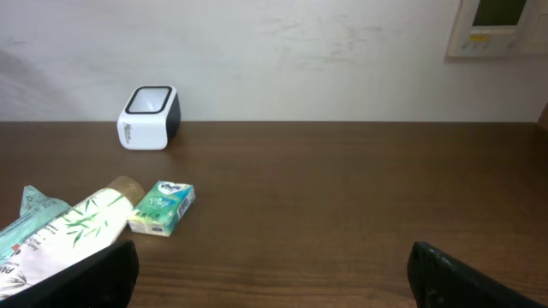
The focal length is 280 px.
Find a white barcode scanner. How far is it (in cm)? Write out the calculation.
Location: (147, 108)
Edge pixels: (119, 117), (180, 117)
Size in the image = 180 - 119 = 61 px
True size ≈ 11.2 cm
Depth = focal length * true size / size in the image = 280 * 11.2 / 61 = 51.4 cm
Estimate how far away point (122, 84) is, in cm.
60.4
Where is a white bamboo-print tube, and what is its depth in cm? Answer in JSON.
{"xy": [79, 224], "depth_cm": 29.0}
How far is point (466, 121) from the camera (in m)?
0.61
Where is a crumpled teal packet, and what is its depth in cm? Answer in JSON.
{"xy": [27, 219], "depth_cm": 28.6}
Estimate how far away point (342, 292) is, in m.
0.26
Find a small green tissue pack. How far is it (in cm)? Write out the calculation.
Location: (163, 208)
Edge pixels: (144, 233), (177, 183)
Size in the image = sqrt((177 - 144)^2 + (233 - 183)^2) = 60 px
True size ≈ 7.3 cm
Depth = focal length * true size / size in the image = 280 * 7.3 / 60 = 34.1 cm
